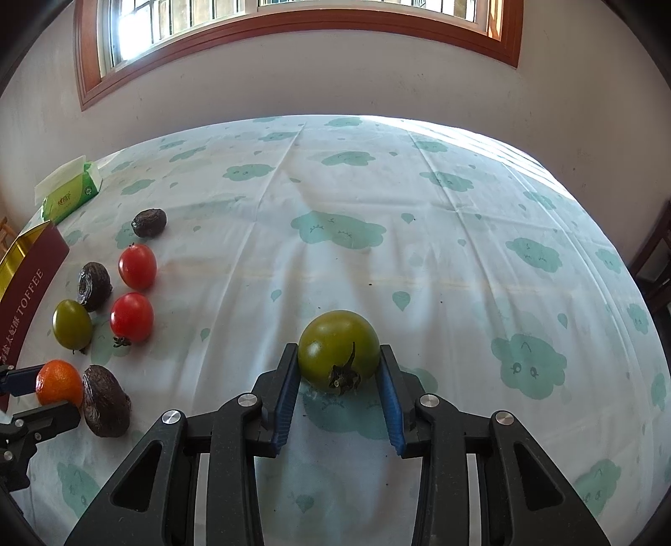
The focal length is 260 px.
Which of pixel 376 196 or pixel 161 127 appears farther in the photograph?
pixel 161 127

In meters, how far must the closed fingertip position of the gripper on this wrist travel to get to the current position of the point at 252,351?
0.046

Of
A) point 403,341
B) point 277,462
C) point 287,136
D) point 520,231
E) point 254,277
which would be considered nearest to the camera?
point 277,462

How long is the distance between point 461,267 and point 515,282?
4.9 centimetres

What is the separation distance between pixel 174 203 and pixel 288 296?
193 mm

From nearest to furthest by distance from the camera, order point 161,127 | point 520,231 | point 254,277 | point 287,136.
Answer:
point 254,277, point 520,231, point 287,136, point 161,127

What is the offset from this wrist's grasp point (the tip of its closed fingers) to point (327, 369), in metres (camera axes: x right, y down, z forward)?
(-0.005, -0.003, -0.031)

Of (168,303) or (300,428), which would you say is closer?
(300,428)

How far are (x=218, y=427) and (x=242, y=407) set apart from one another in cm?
1.2

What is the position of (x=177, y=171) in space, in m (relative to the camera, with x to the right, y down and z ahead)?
(-0.224, -0.159, 0.288)

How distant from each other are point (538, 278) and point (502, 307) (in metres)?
0.062

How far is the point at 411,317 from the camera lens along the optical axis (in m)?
0.145

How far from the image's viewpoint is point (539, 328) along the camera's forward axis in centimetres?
13.7

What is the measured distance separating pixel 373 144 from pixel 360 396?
331 millimetres

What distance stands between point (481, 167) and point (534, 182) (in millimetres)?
108

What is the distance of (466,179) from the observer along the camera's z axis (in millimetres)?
271

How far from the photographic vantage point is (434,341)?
0.135 metres

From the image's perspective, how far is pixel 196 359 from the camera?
0.408 feet

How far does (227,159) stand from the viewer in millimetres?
297

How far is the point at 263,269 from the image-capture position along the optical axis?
0.549ft

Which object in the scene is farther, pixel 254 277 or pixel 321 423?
pixel 254 277

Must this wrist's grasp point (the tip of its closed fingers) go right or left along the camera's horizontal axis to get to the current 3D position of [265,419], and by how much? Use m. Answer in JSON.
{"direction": "left", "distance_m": 0.023}

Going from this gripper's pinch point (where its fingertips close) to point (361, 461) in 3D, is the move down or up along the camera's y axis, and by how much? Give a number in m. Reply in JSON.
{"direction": "down", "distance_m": 0.042}

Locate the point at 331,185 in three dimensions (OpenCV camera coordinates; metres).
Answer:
(-0.005, -0.097, 0.241)

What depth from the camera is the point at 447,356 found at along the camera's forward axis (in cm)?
12.9

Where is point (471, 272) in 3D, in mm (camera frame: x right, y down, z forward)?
(98, -9, 170)

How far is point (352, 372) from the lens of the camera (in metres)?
0.097
